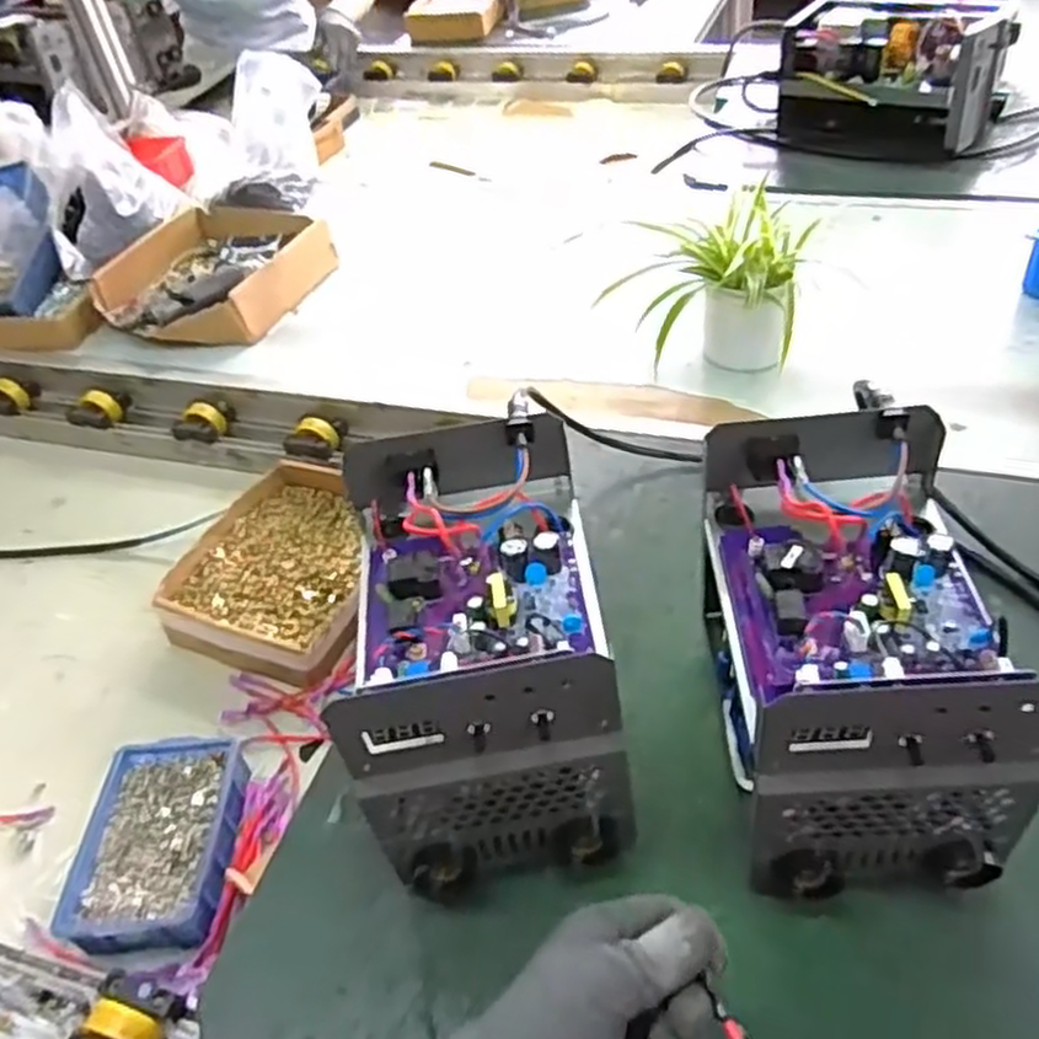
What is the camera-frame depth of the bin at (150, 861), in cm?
66.3
